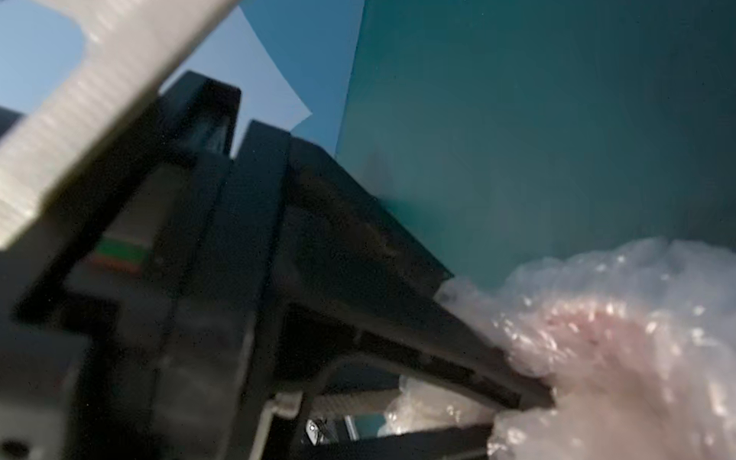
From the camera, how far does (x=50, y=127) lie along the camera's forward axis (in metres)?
0.068

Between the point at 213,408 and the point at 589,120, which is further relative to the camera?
the point at 589,120

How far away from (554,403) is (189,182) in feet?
0.251

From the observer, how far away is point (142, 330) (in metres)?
0.067

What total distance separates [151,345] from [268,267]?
2.0 centimetres

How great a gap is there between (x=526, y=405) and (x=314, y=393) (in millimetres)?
42

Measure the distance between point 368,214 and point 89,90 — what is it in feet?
0.211

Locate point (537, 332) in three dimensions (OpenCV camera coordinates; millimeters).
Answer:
(33, 18, 95)

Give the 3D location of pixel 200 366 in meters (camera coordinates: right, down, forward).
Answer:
(-0.021, 0.017, 0.068)

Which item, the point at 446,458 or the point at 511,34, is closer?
the point at 446,458

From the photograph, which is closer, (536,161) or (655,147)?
(655,147)

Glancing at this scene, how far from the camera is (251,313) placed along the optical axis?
71mm

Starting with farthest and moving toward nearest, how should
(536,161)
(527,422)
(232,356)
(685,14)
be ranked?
1. (536,161)
2. (685,14)
3. (527,422)
4. (232,356)

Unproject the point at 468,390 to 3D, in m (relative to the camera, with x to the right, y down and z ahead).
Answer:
(0.020, 0.030, 0.097)

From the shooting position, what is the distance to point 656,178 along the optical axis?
0.543ft

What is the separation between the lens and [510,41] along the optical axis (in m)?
0.256

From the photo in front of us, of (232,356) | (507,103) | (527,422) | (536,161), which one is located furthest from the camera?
(507,103)

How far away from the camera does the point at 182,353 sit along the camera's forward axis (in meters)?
0.068

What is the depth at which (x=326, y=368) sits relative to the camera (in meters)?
0.089

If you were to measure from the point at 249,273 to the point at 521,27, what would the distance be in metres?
0.216

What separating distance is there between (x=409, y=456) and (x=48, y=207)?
79 mm

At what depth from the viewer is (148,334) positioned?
67 millimetres

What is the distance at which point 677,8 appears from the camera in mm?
167
